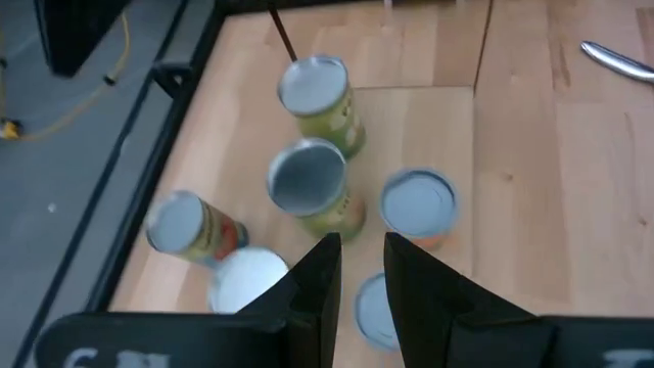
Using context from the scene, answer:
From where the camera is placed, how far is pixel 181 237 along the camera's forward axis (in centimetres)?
29.6

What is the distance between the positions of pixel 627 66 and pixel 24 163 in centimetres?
259.1

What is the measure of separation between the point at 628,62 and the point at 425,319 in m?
0.478

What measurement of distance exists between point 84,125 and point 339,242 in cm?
233.2

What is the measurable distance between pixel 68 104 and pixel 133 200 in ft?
6.954

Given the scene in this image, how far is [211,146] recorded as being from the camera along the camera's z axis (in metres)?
0.504

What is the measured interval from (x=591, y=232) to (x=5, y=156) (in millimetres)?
2744

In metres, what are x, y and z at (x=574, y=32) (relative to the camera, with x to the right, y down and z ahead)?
(0.315, -0.200, 0.422)

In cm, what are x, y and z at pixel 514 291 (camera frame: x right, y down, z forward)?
(18.0, 10.2, 32.1)

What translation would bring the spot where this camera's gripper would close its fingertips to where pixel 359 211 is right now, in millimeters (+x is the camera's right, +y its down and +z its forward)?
(18, 4, 210)

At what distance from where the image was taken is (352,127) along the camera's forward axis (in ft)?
1.108

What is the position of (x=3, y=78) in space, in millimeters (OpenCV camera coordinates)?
(-2380, -795, 2393)

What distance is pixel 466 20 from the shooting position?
0.477 meters

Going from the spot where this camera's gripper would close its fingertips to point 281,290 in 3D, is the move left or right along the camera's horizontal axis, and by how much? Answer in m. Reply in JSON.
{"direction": "left", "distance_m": 0.020}

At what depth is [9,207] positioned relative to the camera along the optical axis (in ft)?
5.744

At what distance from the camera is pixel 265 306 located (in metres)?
0.061

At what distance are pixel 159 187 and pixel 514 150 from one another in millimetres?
485

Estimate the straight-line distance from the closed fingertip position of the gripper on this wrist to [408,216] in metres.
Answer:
0.179

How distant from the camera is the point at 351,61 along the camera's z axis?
502mm

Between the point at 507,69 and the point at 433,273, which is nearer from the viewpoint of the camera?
the point at 433,273

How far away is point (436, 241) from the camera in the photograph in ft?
0.931

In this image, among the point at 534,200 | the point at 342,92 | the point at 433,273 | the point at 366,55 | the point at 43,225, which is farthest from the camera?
the point at 43,225

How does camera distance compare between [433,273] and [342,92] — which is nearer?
[433,273]

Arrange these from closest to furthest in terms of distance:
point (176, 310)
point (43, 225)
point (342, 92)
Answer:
point (342, 92), point (176, 310), point (43, 225)

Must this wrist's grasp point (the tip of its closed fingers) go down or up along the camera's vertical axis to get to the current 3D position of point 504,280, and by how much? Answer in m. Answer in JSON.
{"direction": "down", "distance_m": 0.074}

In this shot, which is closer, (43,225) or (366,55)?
(366,55)

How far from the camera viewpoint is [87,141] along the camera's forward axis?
1827mm
